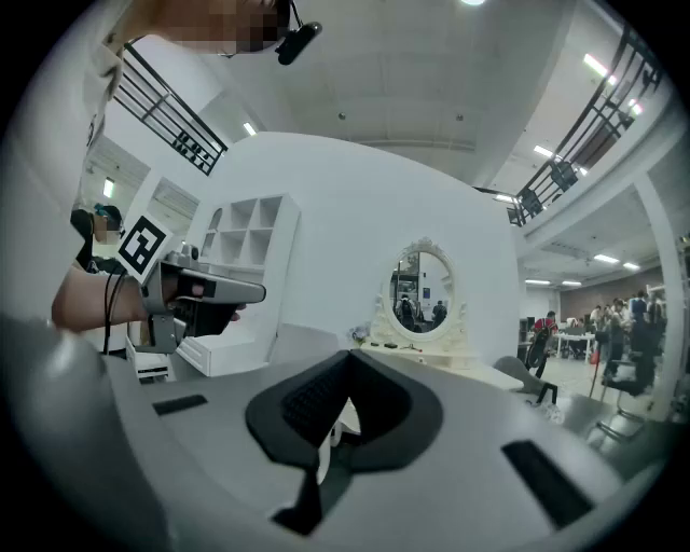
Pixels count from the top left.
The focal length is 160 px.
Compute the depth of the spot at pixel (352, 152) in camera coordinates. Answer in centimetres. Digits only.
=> 126.8
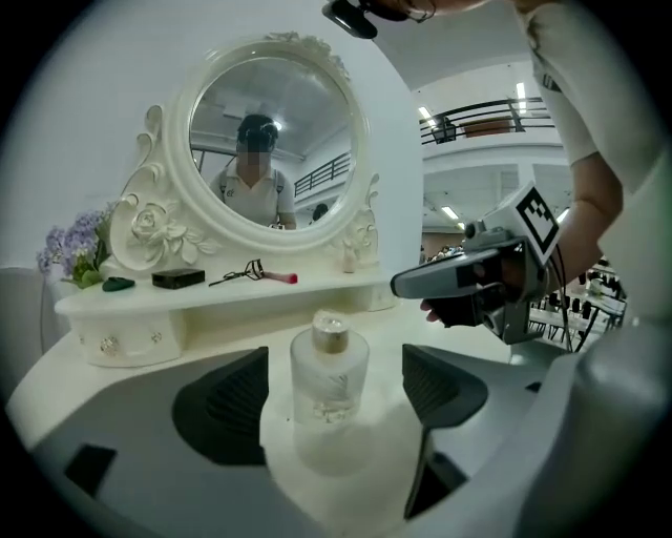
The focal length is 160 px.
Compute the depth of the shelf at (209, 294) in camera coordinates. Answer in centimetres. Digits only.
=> 16.7
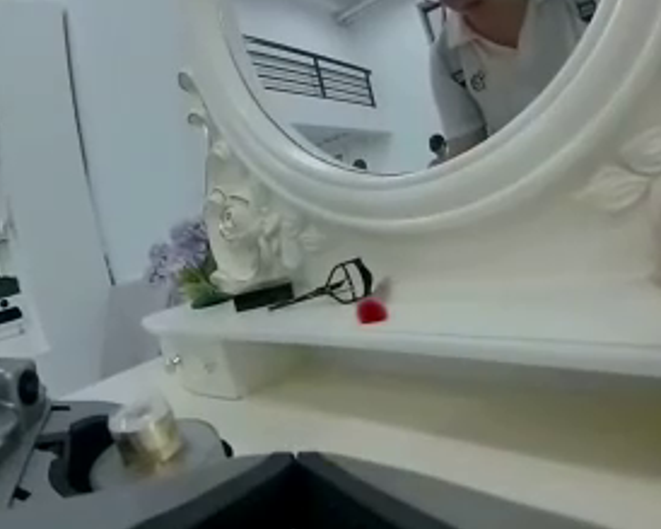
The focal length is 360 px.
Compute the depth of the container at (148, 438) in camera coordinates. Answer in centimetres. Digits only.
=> 14.0
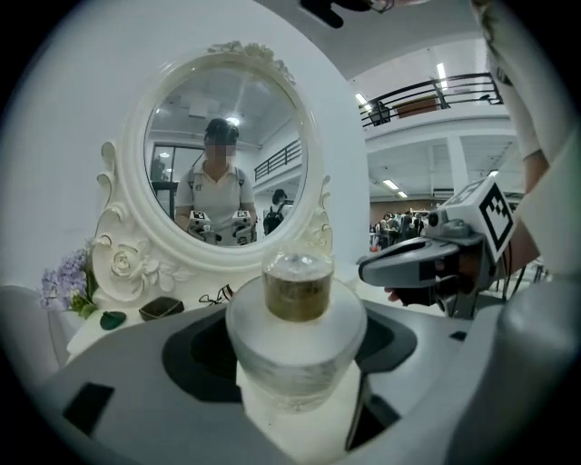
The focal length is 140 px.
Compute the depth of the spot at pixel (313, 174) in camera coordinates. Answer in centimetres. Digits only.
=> 43.1
